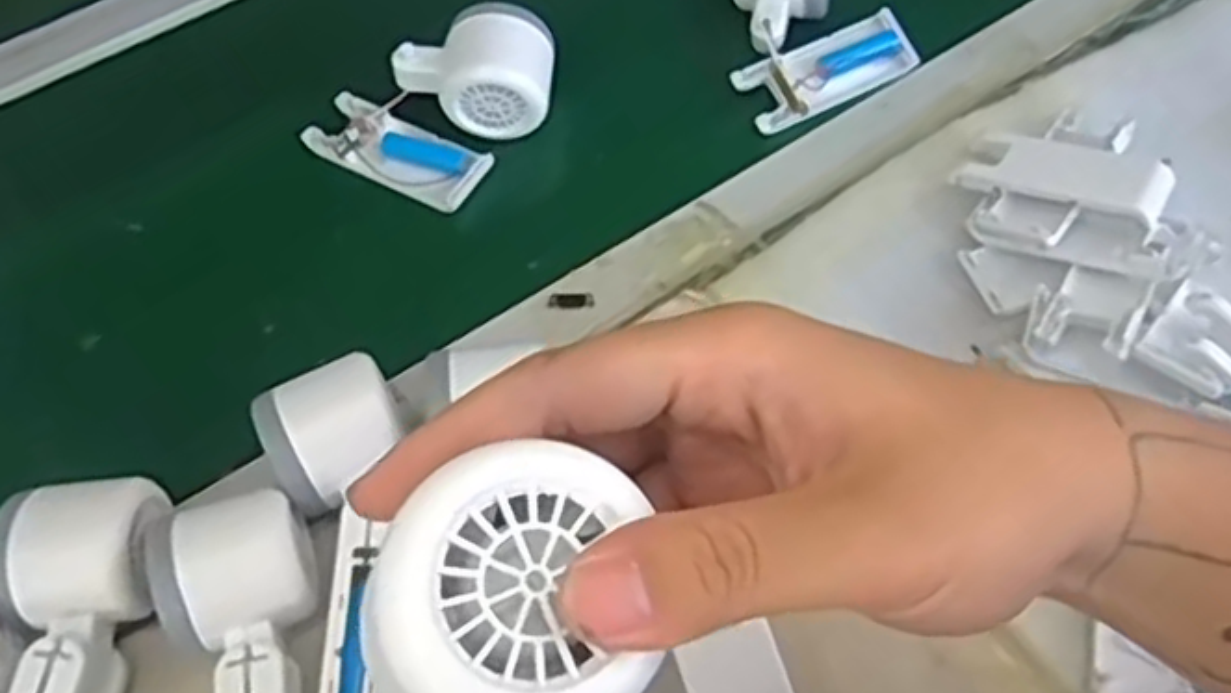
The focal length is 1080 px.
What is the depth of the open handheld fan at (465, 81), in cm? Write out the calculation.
Edges: (367, 180), (536, 14)
Physical size ≈ 12.9 cm
Size in the image = √((536 - 367)² + (180 - 14)²) = 237 px
Depth = focal length × physical size / size in the image = 1080 × 12.9 / 237 = 58.8 cm
